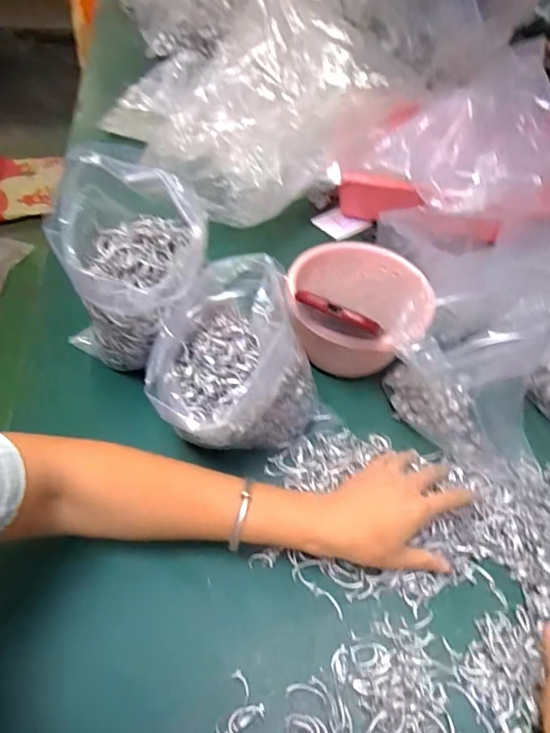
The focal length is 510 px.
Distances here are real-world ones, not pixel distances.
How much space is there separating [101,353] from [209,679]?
325 mm

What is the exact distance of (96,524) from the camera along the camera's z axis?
353mm

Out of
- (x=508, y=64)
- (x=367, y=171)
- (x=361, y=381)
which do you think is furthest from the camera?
(x=508, y=64)

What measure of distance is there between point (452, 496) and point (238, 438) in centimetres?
18.6

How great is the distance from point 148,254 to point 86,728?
1.225 ft

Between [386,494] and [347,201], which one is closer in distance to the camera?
[386,494]

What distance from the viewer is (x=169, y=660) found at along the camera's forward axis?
0.362 metres

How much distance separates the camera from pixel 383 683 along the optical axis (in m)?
0.372

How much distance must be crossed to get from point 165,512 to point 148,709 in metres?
0.144

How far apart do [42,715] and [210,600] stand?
145 mm

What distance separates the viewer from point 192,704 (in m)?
0.345

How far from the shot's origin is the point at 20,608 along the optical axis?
371 mm

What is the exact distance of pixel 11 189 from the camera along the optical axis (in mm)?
1831

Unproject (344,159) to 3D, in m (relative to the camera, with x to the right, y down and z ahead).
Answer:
(0.087, -0.264, 0.713)

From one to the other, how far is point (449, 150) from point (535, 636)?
519 millimetres

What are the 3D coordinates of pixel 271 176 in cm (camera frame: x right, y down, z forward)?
(-0.7, -22.5, 65.0)

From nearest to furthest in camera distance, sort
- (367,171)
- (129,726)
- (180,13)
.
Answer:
1. (129,726)
2. (367,171)
3. (180,13)

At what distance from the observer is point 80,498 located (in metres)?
0.343

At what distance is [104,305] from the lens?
1.380ft

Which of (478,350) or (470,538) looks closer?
(478,350)

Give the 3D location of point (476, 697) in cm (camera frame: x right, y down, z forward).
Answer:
(15.3, 25.3, 37.4)

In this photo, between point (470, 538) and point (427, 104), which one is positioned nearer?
point (470, 538)

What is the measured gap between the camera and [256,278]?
47.3 centimetres
